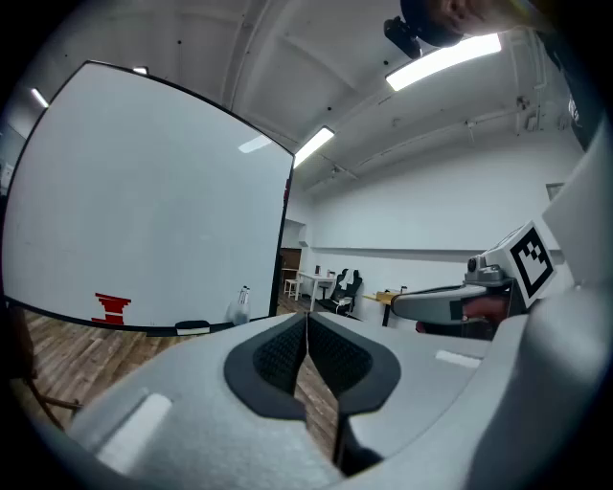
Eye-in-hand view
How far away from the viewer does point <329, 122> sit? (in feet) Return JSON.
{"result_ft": 6.6}

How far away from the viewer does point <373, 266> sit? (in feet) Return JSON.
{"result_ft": 8.7}

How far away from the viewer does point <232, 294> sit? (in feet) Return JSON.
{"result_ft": 1.8}

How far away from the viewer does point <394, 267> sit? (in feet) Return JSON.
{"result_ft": 7.6}

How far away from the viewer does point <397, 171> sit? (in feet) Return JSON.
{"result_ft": 7.8}

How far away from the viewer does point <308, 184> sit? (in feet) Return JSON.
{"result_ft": 12.9}

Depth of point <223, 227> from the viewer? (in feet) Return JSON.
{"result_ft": 1.7}

